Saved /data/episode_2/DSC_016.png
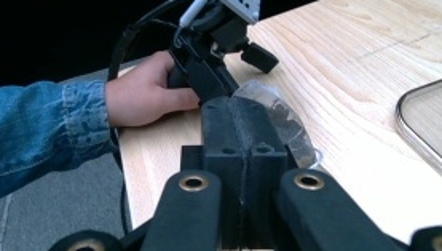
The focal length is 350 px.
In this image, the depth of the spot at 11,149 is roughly 32.0cm.
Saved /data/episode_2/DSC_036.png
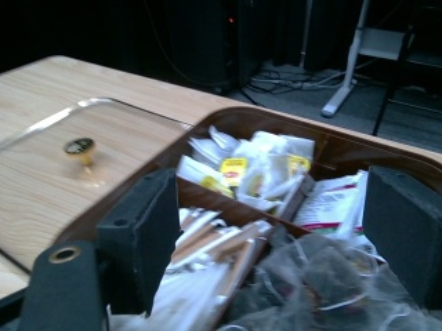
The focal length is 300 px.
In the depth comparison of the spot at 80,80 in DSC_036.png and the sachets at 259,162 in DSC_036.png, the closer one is the sachets at 259,162 in DSC_036.png.
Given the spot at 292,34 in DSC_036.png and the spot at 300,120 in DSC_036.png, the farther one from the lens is the spot at 292,34 in DSC_036.png.
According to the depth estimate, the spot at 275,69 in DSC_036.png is 213.0cm from the camera.
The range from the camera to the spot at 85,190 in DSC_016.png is 117.4cm.
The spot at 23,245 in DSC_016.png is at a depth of 105.3cm.
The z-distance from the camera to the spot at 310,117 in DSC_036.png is 163.3cm.
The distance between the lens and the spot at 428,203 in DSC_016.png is 27.1cm.
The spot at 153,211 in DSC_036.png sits 7.7cm from the camera.
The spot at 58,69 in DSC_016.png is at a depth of 97.2cm.
